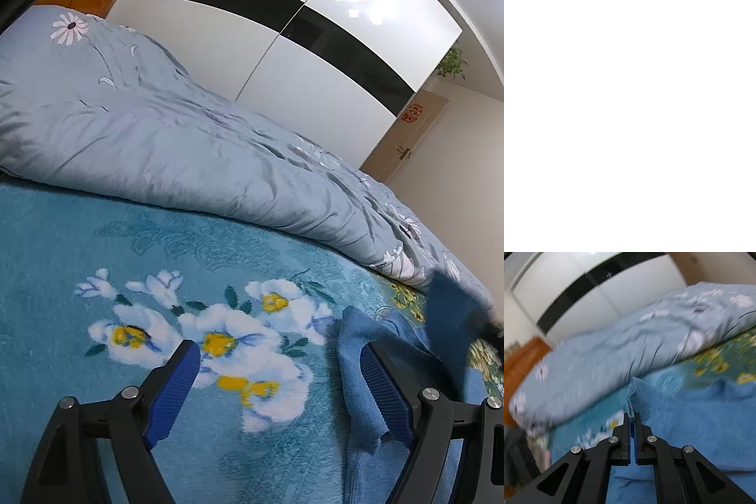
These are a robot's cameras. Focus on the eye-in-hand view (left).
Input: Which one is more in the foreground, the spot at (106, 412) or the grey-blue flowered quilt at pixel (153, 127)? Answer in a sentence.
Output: Between the grey-blue flowered quilt at pixel (153, 127) and the spot at (106, 412), the nearer to the camera turns out to be the spot at (106, 412).
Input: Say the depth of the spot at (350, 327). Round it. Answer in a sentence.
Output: Relative to the camera, the spot at (350, 327) sits at a depth of 20 cm.
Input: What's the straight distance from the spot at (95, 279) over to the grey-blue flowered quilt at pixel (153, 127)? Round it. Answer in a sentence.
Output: The vector from the spot at (95, 279) to the grey-blue flowered quilt at pixel (153, 127) has a length of 23 cm.
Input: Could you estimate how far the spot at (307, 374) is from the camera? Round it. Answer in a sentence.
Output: The distance between the lens and the spot at (307, 374) is 18 cm.
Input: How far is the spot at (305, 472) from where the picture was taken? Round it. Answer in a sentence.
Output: The estimated depth of the spot at (305, 472) from the camera is 11 cm.
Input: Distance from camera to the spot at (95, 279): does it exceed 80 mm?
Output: yes
